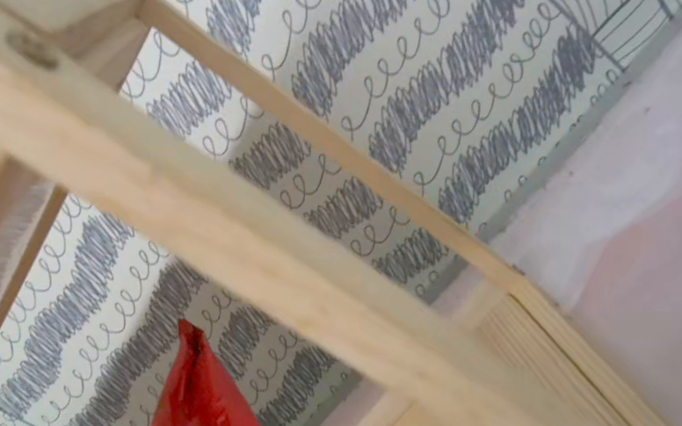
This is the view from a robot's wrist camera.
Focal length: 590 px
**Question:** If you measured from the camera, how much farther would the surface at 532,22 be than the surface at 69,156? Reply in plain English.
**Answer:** The difference in camera distance, the surface at 532,22 minus the surface at 69,156, is 29.1 centimeters.

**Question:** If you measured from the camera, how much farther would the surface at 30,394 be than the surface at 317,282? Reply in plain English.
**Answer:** The difference in camera distance, the surface at 30,394 minus the surface at 317,282, is 31.9 centimeters.

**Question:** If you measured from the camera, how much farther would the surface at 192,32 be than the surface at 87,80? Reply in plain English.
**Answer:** The difference in camera distance, the surface at 192,32 minus the surface at 87,80, is 14.5 centimeters.

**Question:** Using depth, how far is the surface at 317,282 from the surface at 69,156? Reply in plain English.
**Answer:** The direct distance between the surface at 317,282 and the surface at 69,156 works out to 3.3 centimeters.

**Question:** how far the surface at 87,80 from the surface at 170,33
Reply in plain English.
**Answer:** The real-world distance between the surface at 87,80 and the surface at 170,33 is approximately 15.3 centimeters.

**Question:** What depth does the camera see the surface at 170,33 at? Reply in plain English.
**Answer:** The distance from the camera to the surface at 170,33 is 21.9 centimeters.

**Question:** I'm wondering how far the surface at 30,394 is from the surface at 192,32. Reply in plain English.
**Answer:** Going straight from the surface at 192,32 to the surface at 30,394 covers 30.9 centimeters.

